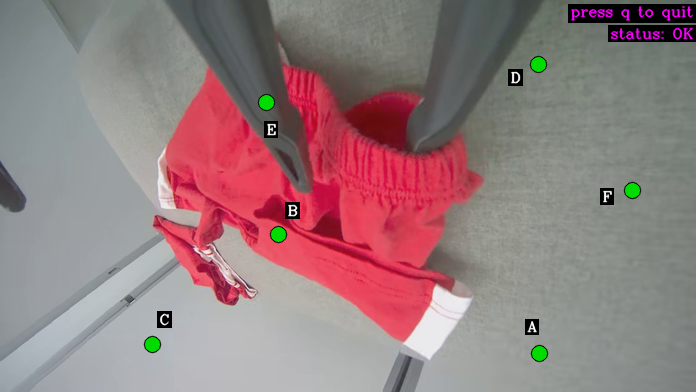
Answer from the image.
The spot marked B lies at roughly 19.4 cm from the camera.
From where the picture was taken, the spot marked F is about 11.3 cm away.
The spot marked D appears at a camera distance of 10.9 cm.
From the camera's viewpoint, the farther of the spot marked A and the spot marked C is the spot marked C.
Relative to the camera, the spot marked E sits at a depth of 6.8 cm.
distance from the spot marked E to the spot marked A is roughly 26.2 cm
